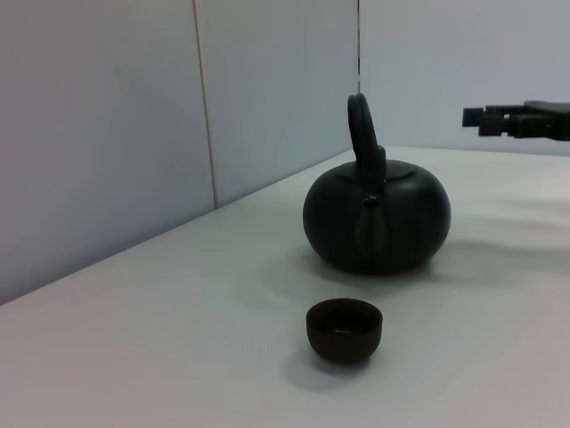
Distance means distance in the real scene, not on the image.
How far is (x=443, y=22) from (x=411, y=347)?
2.140 ft

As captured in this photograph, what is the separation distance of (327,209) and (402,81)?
21.24 inches

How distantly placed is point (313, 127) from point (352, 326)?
20.81 inches

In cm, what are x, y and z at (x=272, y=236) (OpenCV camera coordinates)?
(-0.8, 2.2, 59.4)

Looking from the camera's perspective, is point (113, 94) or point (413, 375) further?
point (113, 94)

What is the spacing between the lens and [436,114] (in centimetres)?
91.8

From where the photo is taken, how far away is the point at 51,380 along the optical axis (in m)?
0.370

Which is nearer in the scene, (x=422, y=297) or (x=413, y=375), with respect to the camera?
(x=413, y=375)

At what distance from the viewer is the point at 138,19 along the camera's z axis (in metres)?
0.562

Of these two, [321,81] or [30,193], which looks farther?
[321,81]

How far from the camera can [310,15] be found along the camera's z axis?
0.812 metres

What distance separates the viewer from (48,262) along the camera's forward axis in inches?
20.60

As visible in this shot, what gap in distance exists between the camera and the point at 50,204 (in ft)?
1.690

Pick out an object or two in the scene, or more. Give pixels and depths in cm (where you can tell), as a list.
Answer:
- teapot (376, 213): 43.6 cm
- teacup (345, 329)

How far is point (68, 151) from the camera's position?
0.521 meters

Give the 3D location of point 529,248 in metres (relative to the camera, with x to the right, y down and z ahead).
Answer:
(0.236, 0.030, 0.517)

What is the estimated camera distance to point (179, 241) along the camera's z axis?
60.3 cm

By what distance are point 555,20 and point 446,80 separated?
17.4cm
